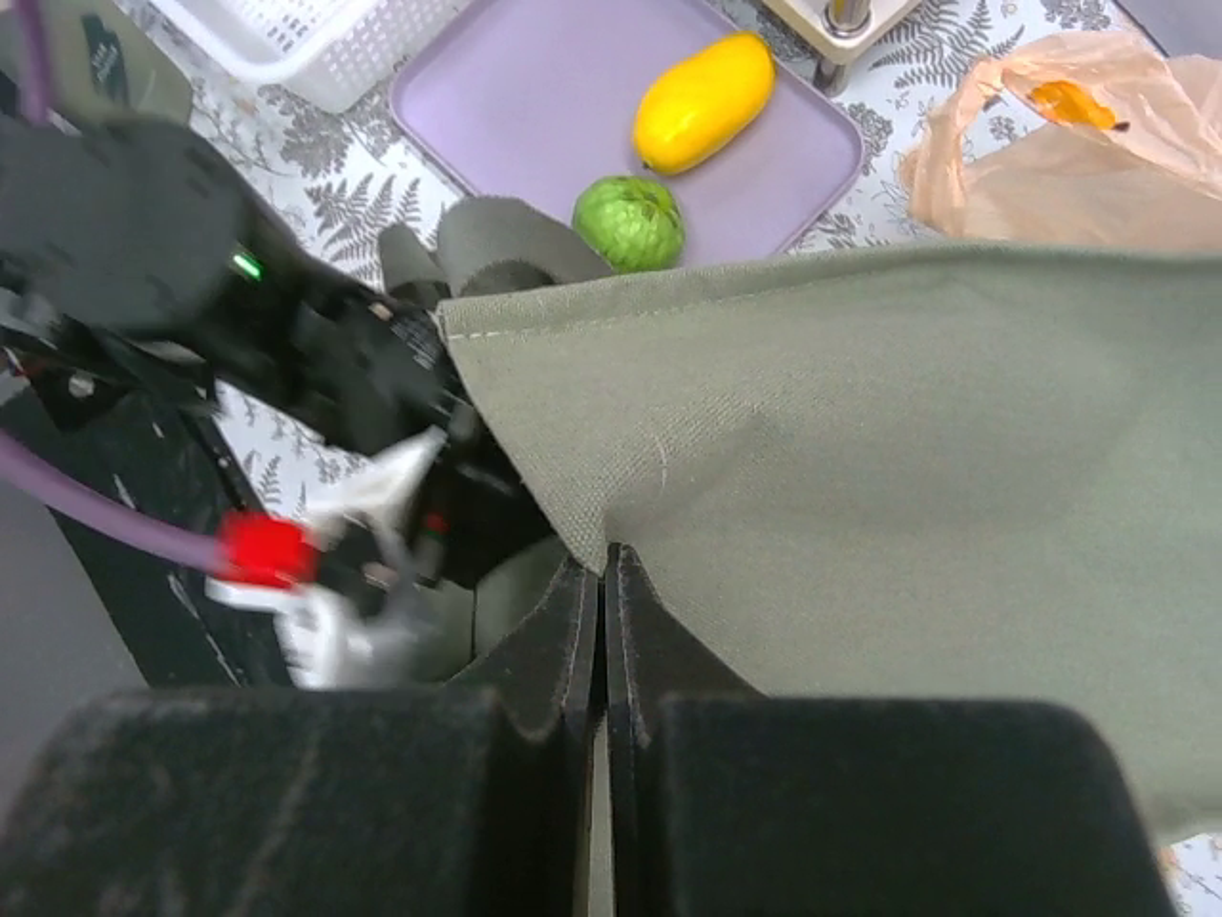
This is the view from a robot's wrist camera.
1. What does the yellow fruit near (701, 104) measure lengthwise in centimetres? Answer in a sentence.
It's about 10.8 centimeters long.
